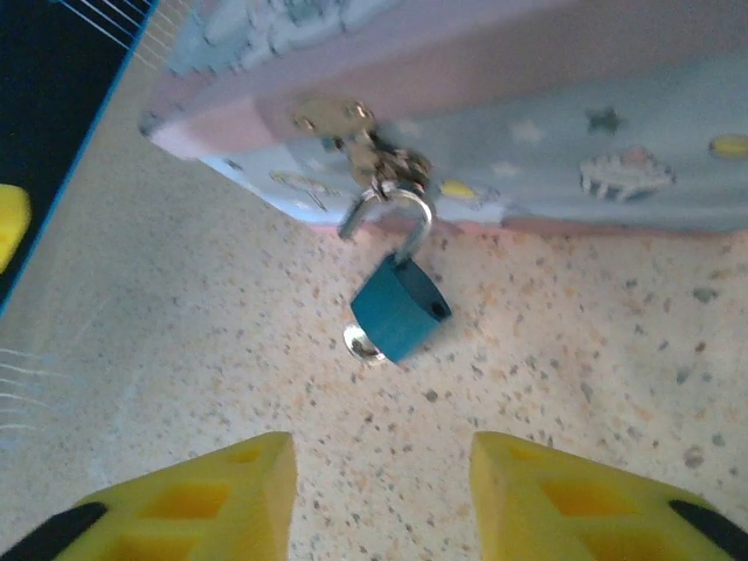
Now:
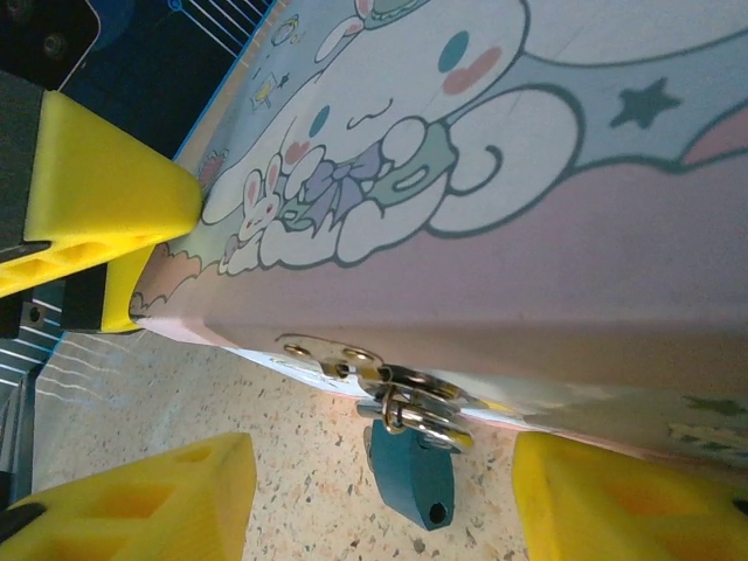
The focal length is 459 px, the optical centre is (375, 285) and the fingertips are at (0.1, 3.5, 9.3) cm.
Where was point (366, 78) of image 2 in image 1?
out of view
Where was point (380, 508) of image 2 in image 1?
[387, 381]
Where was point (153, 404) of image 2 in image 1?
[115, 388]
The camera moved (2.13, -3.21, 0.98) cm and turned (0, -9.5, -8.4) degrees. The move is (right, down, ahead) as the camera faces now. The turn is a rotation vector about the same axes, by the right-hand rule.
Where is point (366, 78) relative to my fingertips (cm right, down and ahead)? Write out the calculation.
Same point in image 1: out of view, so can't triangulate
Depth ≈ 8.3 cm
Right of the camera = (x − centre x) × depth / focal length = (366 − 375) × 8.3 / 459 = -0.2 cm
Down from the camera = (y − centre y) × depth / focal length = (78 − 285) × 8.3 / 459 = -3.7 cm
Offset = (right, down, depth) − fingertips = (-0.2, -3.7, 8.3) − (0.1, 3.5, 9.3) = (-0.3, -7.2, -1.0) cm
Between the fingers? no
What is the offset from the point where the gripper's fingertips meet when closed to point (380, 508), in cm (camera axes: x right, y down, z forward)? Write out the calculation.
Same point in image 1: (387, 381)
Lens distortion: small
With the camera's turn undone = (387, 381) rotated by (0, 9.5, 8.4) degrees = (449, 389)
Shift in y = 389 − 508 = -119 px
Pixels from centre = 389 − 285 = 104 px
Depth = (focal length × move down − pixels from centre × move ahead) / shift = (459 × (-3.21) − 104 × 0.98) / (-119) = (-1473.39 − 101.92) / (-119) = -1575.31 / (-119) = 13.2 cm
Right of the camera = (x − centre x) × depth / focal length = (380 − 375) × 13.2 / 459 = 0.1 cm
Down from the camera = (y − centre y) × depth / focal length = (508 − 285) × 13.2 / 459 = 6.4 cm
Offset = (right, down, depth) − fingertips = (0.1, 6.4, 13.2) − (0.1, 3.5, 9.3) = (0.0, 2.9, 3.9) cm
Between the fingers? no
